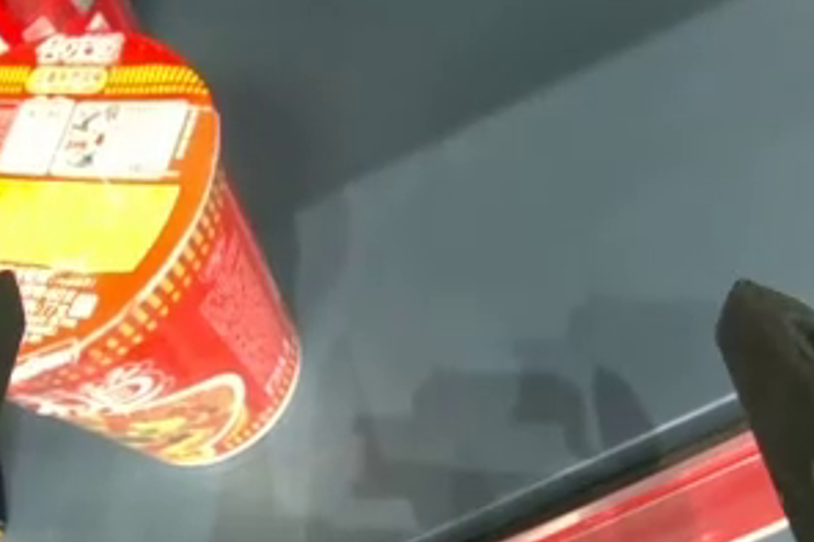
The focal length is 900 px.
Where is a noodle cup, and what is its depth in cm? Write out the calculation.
Pixel: (53, 182)
Opposite edges: (35, 407), (172, 53)
Size in pixels = sqrt((172 - 35)**2 + (407 - 53)**2) = 380 px
True size ~ 8.8 cm
Depth = focal length * true size / size in pixels = 900 * 8.8 / 380 = 20.8 cm
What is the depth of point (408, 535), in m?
0.254
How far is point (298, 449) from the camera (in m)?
0.275
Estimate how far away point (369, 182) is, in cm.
30.5
